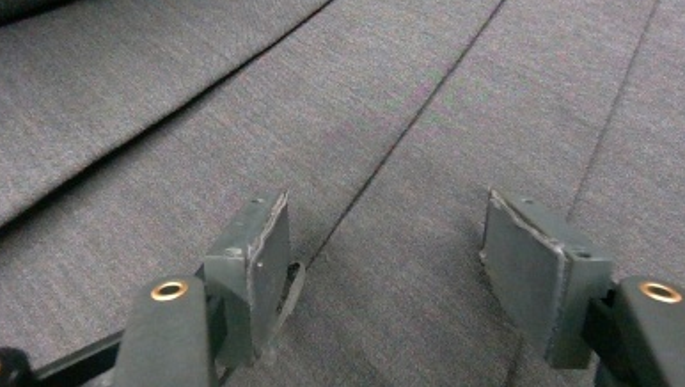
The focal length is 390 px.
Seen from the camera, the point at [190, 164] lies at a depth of 12.9 cm.
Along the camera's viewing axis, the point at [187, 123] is 13.7 cm out.
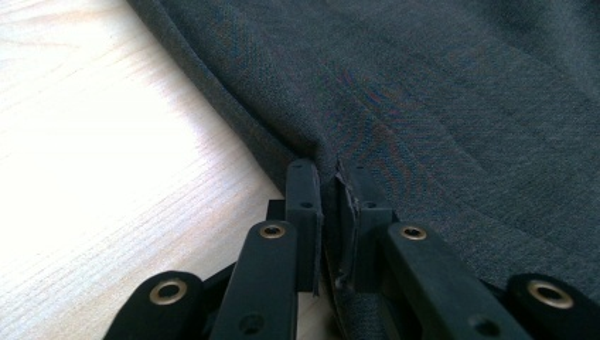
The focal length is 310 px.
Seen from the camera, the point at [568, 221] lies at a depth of 14.1 cm.
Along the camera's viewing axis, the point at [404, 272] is 6.1 cm out.
